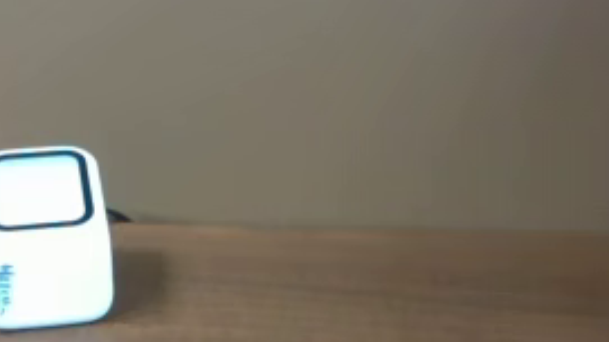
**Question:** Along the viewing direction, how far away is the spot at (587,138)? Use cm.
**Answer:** 63 cm

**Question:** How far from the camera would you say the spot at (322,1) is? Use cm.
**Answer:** 58 cm

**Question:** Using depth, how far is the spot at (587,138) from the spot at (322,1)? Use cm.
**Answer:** 24 cm

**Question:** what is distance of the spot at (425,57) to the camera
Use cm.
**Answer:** 60 cm

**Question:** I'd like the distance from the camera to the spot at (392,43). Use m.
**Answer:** 0.59 m

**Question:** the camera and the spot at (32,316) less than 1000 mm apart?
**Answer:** yes

